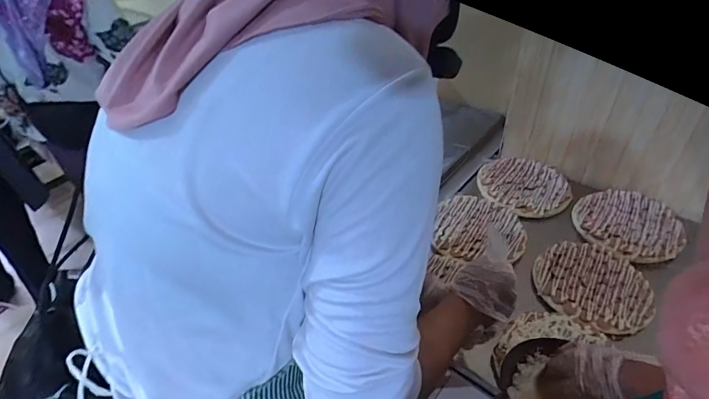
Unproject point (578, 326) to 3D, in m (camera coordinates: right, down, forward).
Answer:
(0.379, 0.216, 0.700)

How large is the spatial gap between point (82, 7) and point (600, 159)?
1.265m

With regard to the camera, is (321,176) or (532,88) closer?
(321,176)

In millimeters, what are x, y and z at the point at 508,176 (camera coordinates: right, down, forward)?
(375, -57, 1006)

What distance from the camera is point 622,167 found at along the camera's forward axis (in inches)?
37.20

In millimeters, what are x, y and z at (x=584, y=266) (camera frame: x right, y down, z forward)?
(442, 129, 793)

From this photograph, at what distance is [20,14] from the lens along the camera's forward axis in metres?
0.960

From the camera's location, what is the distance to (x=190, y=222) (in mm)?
306

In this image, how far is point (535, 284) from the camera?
77.2 cm

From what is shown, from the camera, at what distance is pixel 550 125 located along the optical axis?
1.011 m

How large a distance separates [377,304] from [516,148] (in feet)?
2.796

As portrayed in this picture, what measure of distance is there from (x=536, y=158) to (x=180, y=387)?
93.7cm

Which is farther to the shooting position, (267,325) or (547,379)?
(547,379)

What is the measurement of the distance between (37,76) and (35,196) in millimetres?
669

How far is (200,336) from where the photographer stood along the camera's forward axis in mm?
366

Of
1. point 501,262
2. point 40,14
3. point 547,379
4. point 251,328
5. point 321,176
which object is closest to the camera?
point 321,176

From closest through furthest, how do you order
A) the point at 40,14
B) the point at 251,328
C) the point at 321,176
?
the point at 321,176
the point at 251,328
the point at 40,14

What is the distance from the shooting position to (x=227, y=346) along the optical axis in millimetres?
381

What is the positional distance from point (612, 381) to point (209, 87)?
45.3 centimetres

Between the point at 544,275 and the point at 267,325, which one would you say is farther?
the point at 544,275

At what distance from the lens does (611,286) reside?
0.755 m

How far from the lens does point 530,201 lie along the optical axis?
0.940m

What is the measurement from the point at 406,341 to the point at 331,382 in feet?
0.224
